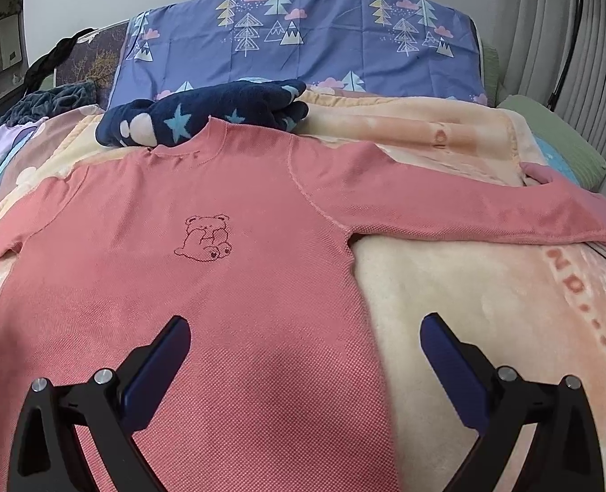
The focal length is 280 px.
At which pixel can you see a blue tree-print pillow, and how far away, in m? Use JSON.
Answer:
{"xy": [310, 36], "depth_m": 0.787}

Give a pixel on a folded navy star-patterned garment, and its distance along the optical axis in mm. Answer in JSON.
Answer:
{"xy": [208, 114], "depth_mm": 316}

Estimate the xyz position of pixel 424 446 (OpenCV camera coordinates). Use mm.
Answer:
(70, 117, 117)

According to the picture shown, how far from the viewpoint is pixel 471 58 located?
30.58 inches

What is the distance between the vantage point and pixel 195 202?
26.4 centimetres

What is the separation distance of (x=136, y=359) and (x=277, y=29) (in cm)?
108.2

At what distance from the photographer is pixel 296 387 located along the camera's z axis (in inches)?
5.69

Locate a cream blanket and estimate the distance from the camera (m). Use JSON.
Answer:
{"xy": [488, 306], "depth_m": 0.177}

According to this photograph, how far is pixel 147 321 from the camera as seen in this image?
17.1cm

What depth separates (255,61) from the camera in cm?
81.4

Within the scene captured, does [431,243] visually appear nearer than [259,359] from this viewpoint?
No

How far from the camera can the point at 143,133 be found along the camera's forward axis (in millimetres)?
352

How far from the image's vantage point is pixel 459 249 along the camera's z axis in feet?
0.715

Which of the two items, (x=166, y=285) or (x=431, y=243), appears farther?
(x=431, y=243)

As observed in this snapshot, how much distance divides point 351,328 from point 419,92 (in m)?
0.984

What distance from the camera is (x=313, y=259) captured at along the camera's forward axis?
0.689 ft

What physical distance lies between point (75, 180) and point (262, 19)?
89.3 centimetres

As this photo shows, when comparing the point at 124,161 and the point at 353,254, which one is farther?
the point at 124,161

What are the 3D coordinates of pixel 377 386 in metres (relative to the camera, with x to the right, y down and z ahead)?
(0.042, 0.082, 0.140)

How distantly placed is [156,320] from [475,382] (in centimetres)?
19.2
